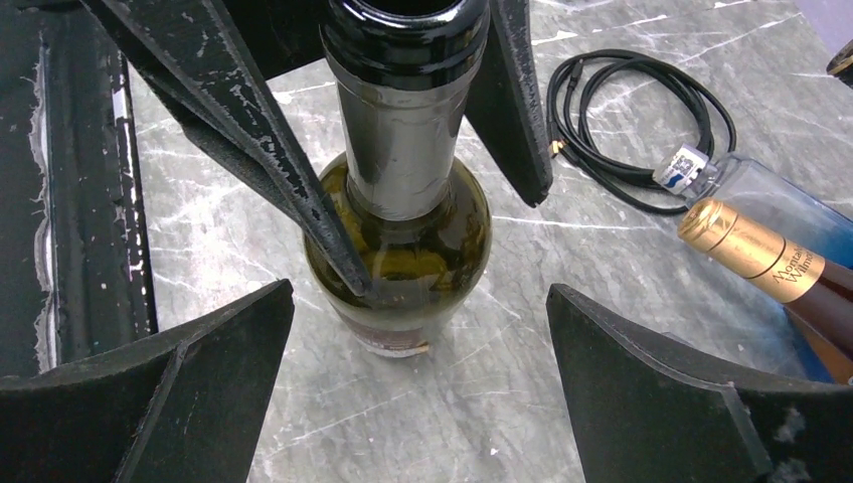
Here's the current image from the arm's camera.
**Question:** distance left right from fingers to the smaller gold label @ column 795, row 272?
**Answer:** right 19 centimeters

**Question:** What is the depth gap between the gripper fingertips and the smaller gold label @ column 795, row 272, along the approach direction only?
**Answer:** 5 centimeters

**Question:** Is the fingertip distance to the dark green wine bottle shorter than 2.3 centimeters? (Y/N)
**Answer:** N

